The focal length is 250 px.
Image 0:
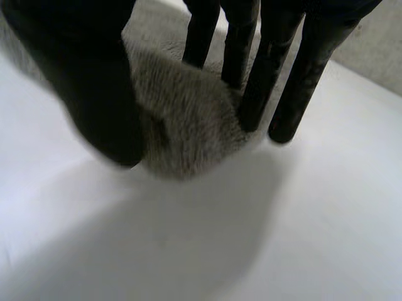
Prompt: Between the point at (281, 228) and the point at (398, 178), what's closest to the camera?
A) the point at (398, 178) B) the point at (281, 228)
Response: B) the point at (281, 228)

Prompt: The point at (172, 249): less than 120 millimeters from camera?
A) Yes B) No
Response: B) No

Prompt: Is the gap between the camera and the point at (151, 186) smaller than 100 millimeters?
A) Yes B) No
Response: B) No

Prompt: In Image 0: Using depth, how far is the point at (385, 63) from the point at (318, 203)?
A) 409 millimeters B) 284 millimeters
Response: A) 409 millimeters

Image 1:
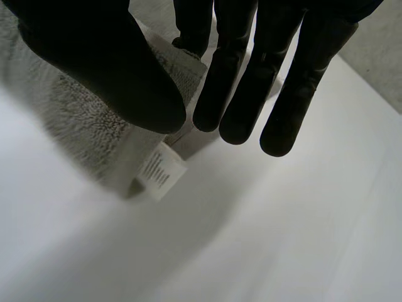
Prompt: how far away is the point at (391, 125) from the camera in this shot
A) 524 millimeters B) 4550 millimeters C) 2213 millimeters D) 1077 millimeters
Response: A) 524 millimeters

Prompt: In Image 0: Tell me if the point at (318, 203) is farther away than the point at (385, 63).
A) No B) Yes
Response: A) No

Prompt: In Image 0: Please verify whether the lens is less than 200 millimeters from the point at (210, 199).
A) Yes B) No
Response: B) No

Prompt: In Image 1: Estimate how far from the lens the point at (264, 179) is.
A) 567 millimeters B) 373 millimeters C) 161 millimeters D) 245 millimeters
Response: B) 373 millimeters

